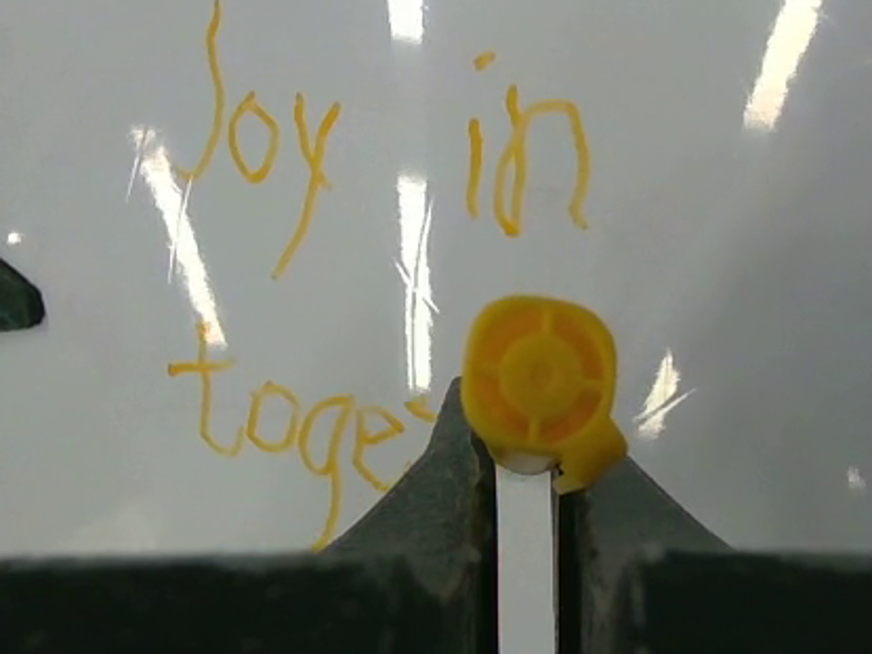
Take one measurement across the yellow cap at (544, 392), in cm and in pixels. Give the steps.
Physical size ≈ 1.3 cm
Edges: (462, 401), (615, 385)
Size in pixels = √((615 − 462)² + (401 − 385)²) = 154 px
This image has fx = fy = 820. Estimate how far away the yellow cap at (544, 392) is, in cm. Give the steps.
Depth = focal length × physical size / size in pixels = 820 × 1.3 / 154 = 6.9 cm
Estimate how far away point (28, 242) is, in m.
0.269
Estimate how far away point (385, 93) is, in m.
0.213
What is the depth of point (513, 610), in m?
0.232
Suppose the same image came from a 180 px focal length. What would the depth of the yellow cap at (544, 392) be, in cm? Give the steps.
Depth = focal length × physical size / size in pixels = 180 × 1.3 / 154 = 1.5 cm
